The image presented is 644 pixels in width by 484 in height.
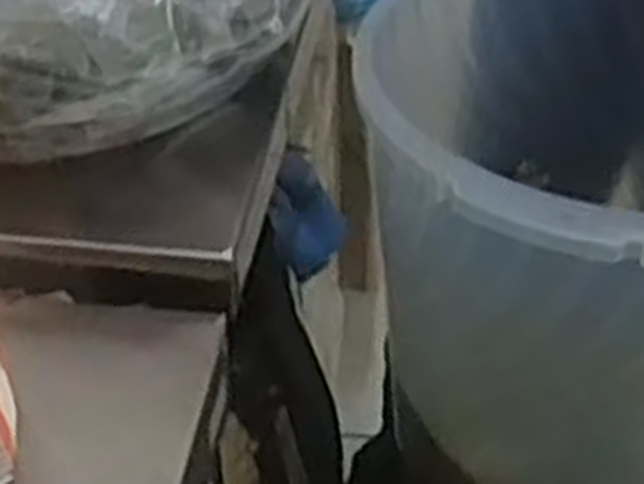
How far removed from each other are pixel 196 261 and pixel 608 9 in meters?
0.433

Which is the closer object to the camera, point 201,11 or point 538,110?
point 201,11

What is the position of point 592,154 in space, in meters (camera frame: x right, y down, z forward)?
(0.211, -0.068, 0.968)

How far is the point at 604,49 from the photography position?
921 mm

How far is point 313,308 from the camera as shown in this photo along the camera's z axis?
1.415 metres

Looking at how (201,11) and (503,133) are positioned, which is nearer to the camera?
(201,11)

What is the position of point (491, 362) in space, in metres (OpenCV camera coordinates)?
(0.112, 0.080, 0.820)

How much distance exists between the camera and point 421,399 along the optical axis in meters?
0.834

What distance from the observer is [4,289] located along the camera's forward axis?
2.015ft

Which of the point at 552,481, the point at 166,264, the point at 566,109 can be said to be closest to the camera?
the point at 166,264

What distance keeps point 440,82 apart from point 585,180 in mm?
145

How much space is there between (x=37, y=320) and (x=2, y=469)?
13.1cm

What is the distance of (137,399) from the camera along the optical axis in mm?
631

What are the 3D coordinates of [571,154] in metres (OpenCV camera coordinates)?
(0.195, -0.068, 0.971)

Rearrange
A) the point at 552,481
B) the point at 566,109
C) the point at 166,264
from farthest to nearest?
the point at 566,109 > the point at 552,481 > the point at 166,264

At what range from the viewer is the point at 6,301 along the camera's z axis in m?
0.617

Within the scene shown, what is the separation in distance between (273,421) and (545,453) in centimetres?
20.2

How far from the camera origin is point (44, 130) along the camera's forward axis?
63.4 centimetres

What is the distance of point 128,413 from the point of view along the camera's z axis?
0.627 metres

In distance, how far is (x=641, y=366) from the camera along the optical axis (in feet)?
2.524

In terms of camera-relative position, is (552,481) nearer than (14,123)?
No

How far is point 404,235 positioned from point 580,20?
25.8 centimetres

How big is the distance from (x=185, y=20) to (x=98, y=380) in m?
0.184
